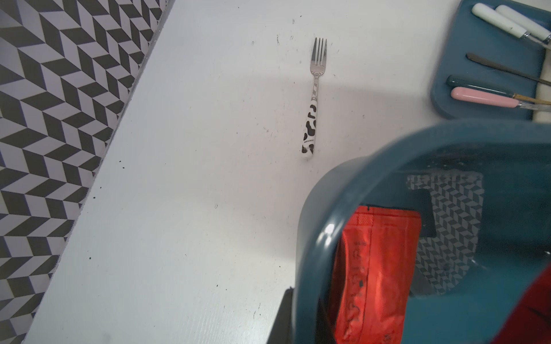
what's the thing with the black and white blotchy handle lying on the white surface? a metal fork
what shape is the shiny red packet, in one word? rectangular
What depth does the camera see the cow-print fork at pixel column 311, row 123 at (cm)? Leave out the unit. 28.7
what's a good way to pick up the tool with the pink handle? grip it by the pink handle and keep clear of the other end.
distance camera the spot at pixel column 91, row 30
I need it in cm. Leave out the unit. 28.5
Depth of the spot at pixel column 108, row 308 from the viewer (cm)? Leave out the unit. 25.4
